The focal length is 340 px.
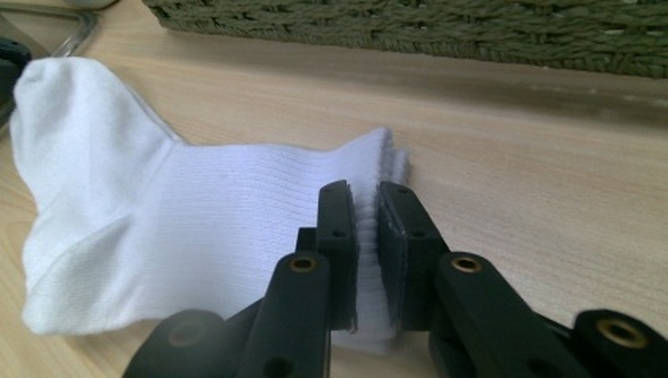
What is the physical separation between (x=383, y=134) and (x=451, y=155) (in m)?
0.03

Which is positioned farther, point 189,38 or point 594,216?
point 189,38

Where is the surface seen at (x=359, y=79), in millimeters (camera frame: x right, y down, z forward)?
(12, -51, 161)

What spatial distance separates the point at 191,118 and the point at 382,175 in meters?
0.13

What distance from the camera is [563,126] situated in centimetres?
12.0

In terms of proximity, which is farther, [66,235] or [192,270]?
[66,235]

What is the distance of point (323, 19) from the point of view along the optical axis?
0.17 m

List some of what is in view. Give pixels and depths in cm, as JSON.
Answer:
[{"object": "sock", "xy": [196, 213], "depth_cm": 13.4}]

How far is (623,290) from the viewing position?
94 millimetres

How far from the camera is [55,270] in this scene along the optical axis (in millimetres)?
127

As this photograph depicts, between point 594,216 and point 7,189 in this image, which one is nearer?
point 594,216

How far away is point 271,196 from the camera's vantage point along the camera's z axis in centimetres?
12.3

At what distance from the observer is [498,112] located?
5.13 inches

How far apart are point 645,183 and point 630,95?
3.4 centimetres

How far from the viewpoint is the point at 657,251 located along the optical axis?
0.10 m

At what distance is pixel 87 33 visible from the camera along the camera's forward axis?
0.882ft

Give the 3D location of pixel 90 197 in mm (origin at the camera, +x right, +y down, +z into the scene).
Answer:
(-118, 5, 164)

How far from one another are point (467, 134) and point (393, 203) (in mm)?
62
